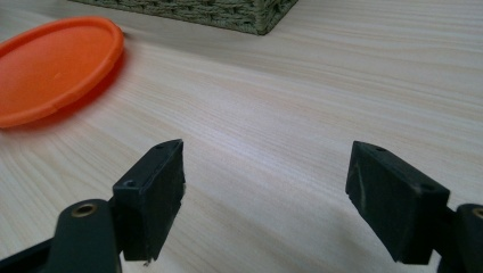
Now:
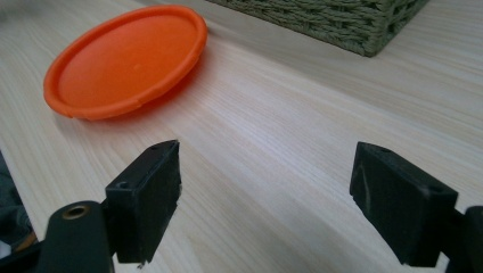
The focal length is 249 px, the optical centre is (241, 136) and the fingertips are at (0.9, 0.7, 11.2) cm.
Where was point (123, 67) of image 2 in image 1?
[41, 77]
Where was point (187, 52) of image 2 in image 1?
[105, 56]
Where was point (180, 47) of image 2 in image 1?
[98, 53]
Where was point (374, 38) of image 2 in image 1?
[259, 17]
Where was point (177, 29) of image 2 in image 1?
[95, 38]
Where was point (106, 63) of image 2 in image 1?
[24, 76]
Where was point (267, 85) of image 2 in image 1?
[177, 72]
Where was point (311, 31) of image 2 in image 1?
[214, 21]
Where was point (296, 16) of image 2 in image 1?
[198, 10]
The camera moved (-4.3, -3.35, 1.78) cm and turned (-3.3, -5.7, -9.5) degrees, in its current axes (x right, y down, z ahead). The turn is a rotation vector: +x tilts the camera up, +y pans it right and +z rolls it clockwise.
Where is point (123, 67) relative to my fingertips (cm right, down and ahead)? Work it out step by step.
Same point in image 1: (41, 77)
Lens distortion: small
With the camera's turn undone = (41, 77) rotated by (3.3, 5.7, 9.5) degrees = (88, 37)
Disparity in x = 88 - 123 = -35 px
Pixels from centre = 88 - 241 = -153 px
Depth = (focal length * move right - pixels from centre * move ahead) / disparity = (249 * (-4.3) - (-153) * 1.78) / (-35) = (-1070.7 - (-272.34)) / (-35) = -798.36 / (-35) = 22.8 cm
Right of the camera = (x - centre x) * depth / focal length = (123 - 241) * 22.8 / 249 = -10.8 cm
Down from the camera = (y - centre y) * depth / focal length = (67 - 136) * 22.8 / 249 = -6.3 cm
From the fingertips = (right, down, depth) - fingertips = (-10.8, -6.3, 22.8) - (0.9, 0.7, 11.2) = (-11.7, -7.0, 11.6) cm
Between the fingers? no
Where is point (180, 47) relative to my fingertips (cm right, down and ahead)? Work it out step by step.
Same point in image 1: (98, 53)
Lens distortion: small
With the camera's turn undone = (98, 53) rotated by (3.3, 5.7, 9.5) degrees = (142, 21)
Disparity in x = 142 - 180 = -38 px
Pixels from centre = 142 - 241 = -99 px
Depth = (focal length * move right - pixels from centre * move ahead) / disparity = (249 * (-4.3) - (-99) * 1.78) / (-38) = (-1070.7 - (-176.22)) / (-38) = -894.48 / (-38) = 23.5 cm
Right of the camera = (x - centre x) * depth / focal length = (180 - 241) * 23.5 / 249 = -5.8 cm
Down from the camera = (y - centre y) * depth / focal length = (47 - 136) * 23.5 / 249 = -8.4 cm
From the fingertips = (right, down, depth) - fingertips = (-5.8, -8.4, 23.5) - (0.9, 0.7, 11.2) = (-6.7, -9.1, 12.3) cm
Between the fingers? no
